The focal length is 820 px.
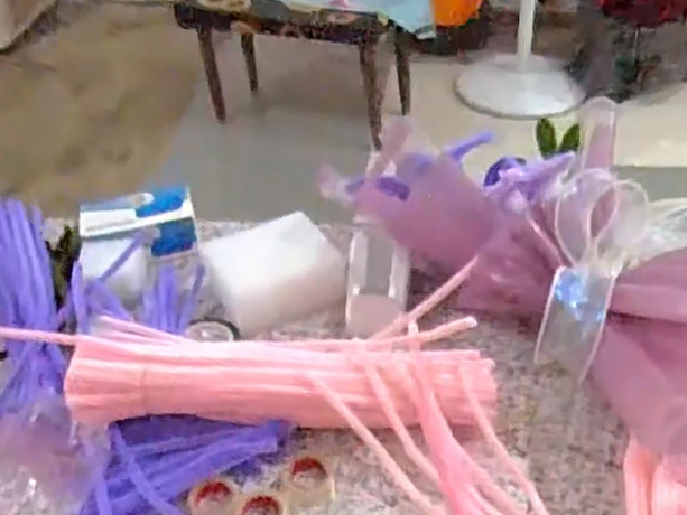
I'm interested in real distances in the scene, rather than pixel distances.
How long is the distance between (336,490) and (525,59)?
2107 millimetres

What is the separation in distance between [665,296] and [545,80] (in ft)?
6.57

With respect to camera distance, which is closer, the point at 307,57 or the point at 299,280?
the point at 299,280

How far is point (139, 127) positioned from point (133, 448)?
197.2 cm

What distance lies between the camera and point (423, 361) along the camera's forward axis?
1.914ft

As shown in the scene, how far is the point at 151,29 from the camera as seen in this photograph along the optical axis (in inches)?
92.49

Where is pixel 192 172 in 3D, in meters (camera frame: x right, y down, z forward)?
(-0.461, -0.257, 2.484)

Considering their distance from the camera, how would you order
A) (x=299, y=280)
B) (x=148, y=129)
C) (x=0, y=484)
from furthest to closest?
1. (x=148, y=129)
2. (x=299, y=280)
3. (x=0, y=484)

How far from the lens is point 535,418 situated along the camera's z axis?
60.3 cm

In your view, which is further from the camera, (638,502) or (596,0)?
(596,0)

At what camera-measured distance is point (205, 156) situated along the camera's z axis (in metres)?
2.49

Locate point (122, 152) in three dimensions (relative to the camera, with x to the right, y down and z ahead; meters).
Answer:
(-0.648, -0.307, 2.394)

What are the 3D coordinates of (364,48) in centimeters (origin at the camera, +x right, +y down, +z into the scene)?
(5.6, -55.5, 216.9)

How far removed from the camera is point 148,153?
95.33 inches

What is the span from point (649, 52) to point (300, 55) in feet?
3.35

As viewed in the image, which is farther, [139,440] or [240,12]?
[240,12]

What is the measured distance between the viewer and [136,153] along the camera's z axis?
2.41m

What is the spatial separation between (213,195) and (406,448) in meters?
2.04

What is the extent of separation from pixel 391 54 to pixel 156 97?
0.71 m

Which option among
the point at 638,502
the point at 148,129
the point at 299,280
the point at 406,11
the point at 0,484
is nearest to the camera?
the point at 638,502

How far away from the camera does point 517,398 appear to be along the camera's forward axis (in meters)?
0.62

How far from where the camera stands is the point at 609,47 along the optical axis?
7.728 ft

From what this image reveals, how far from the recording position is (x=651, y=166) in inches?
89.13
